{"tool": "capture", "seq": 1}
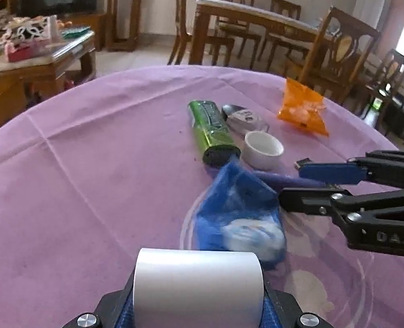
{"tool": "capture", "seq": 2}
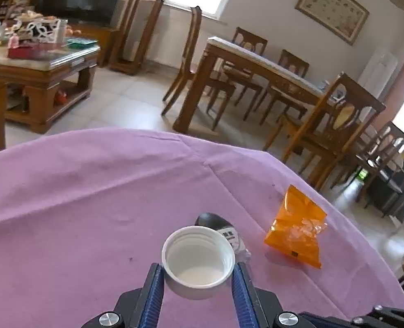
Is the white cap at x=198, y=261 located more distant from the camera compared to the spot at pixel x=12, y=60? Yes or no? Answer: no
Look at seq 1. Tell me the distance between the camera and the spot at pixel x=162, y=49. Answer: 110.4 inches
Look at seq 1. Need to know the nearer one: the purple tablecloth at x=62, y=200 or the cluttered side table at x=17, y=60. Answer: the purple tablecloth
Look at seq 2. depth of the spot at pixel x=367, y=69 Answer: 102.4 inches
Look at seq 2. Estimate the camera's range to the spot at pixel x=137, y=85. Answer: 98.3 inches
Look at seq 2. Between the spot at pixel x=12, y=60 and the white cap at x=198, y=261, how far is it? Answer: 64.7 inches
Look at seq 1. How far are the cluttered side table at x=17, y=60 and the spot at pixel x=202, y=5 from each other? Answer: 50.2 inches
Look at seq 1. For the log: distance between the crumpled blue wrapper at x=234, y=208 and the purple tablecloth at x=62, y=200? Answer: 4.8 inches
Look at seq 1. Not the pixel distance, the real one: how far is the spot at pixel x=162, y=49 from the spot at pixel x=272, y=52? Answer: 50.0 inches
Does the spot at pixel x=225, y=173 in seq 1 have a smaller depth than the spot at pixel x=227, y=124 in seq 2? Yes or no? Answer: yes
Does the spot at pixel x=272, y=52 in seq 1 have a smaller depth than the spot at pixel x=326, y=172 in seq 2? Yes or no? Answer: no
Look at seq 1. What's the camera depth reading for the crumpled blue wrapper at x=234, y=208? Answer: 6.2 inches
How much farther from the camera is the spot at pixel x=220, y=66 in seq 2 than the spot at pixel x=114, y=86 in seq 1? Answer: 93.0 inches
